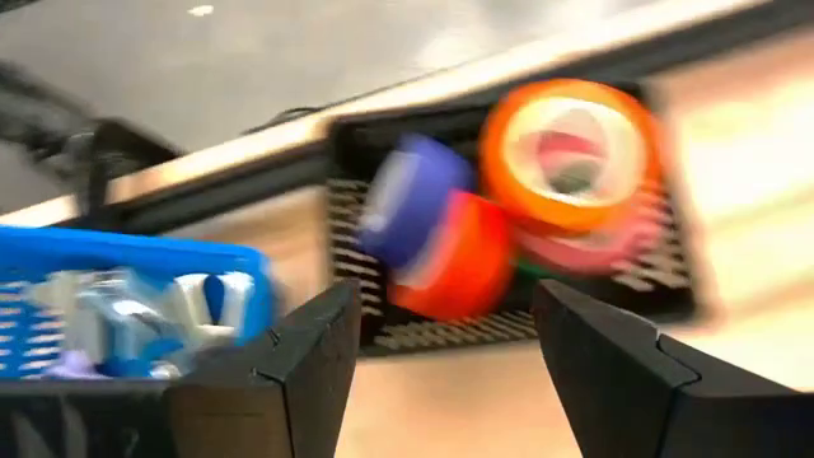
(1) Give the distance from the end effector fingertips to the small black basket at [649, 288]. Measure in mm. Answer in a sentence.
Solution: The Euclidean distance from the gripper fingertips to the small black basket at [649, 288] is 116 mm.
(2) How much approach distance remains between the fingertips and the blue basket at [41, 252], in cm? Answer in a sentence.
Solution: Ignoring sideways offset, the blue basket at [41, 252] is ahead of the fingertips along the gripper's axis by 9.1 cm.
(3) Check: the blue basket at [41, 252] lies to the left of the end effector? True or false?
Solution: True
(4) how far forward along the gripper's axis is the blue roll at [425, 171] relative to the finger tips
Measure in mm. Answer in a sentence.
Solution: The blue roll at [425, 171] lies ahead of the gripper tips, along the gripper axis, by 79 mm.
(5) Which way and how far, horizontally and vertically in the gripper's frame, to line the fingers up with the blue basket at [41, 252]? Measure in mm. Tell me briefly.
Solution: It's 196 mm to the left and 24 mm down.
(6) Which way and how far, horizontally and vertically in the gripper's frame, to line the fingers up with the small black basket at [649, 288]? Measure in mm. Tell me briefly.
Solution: Shift 94 mm to the right and 28 mm down.
